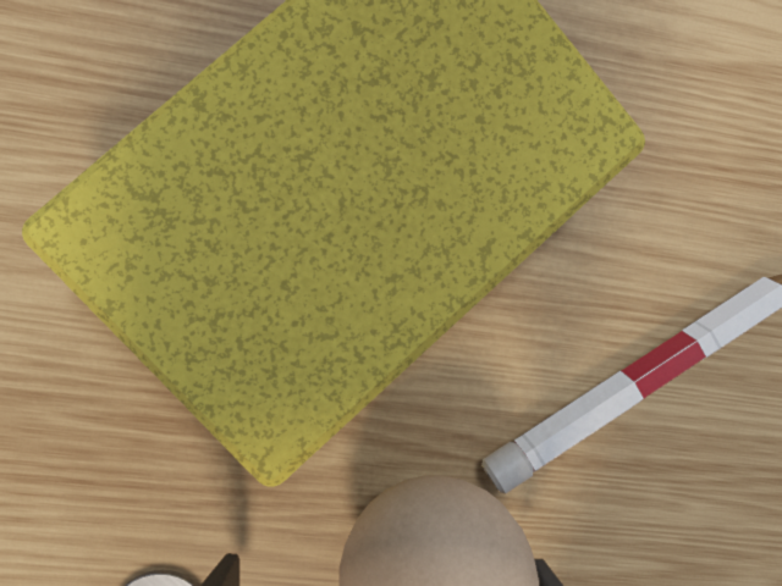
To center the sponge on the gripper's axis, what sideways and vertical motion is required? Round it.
0.01 m to the left, 0.08 m up.
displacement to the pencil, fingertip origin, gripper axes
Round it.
0.06 m to the right, 0.04 m up, 0.01 m forward.
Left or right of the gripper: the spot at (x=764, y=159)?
Right.
